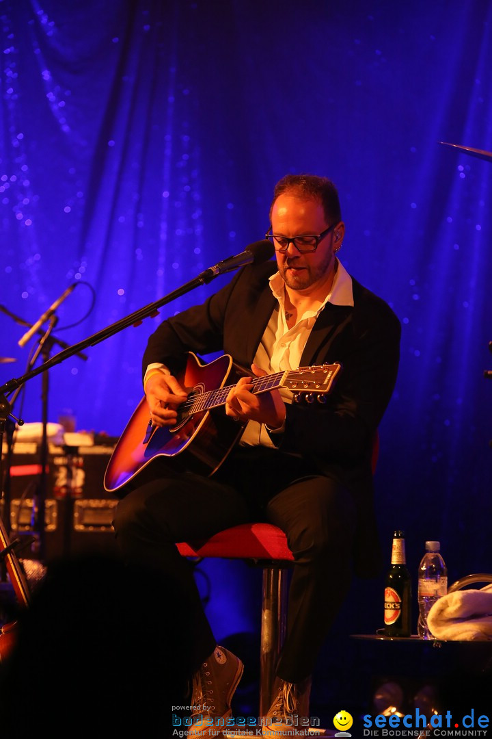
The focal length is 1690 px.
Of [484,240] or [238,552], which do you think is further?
[484,240]

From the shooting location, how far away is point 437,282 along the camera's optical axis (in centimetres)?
749

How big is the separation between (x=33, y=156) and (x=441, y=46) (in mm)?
2512

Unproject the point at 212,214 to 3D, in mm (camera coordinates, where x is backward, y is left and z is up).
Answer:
(-8437, 168, 771)

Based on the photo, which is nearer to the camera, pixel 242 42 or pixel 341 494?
pixel 341 494

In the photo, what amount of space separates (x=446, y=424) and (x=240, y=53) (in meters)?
2.21

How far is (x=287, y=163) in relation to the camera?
811 centimetres

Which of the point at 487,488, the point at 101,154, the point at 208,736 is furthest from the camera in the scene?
the point at 101,154

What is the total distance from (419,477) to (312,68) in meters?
2.04

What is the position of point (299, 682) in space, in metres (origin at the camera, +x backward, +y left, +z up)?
(-4.46, -0.14, -0.82)

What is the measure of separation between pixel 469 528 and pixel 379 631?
1663 millimetres

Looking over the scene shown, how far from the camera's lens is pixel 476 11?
7496 millimetres

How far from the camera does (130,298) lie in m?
8.79

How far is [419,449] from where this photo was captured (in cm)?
747

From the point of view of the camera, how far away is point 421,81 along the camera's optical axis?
25.0ft

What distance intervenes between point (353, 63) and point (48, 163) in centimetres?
197

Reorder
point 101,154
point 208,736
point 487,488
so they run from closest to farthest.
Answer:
point 208,736 → point 487,488 → point 101,154

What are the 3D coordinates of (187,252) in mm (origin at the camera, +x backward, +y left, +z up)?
(-8578, 296, 593)

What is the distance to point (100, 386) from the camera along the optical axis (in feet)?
28.8

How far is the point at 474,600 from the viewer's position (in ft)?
16.8

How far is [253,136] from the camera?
824 centimetres

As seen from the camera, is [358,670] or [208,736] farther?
[358,670]

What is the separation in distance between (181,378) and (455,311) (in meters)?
1.82
